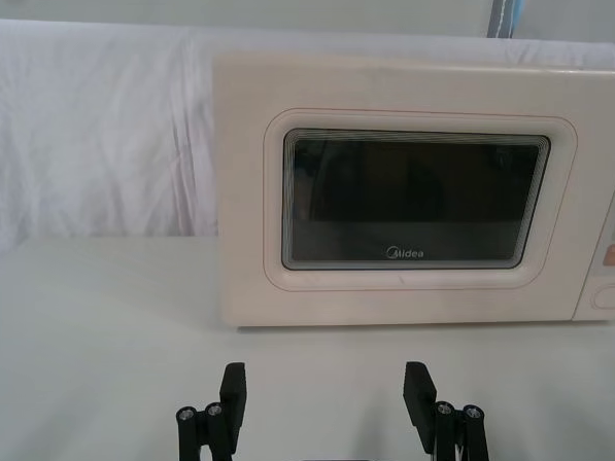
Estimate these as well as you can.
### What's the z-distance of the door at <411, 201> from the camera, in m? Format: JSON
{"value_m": 0.358}

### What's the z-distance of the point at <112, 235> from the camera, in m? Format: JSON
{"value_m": 0.693}

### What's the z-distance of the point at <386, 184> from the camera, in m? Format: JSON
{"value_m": 0.350}

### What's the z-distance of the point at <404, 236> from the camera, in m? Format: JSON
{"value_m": 0.371}

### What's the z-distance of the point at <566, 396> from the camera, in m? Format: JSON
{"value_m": 0.331}

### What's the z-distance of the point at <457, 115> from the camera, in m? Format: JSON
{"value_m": 0.326}

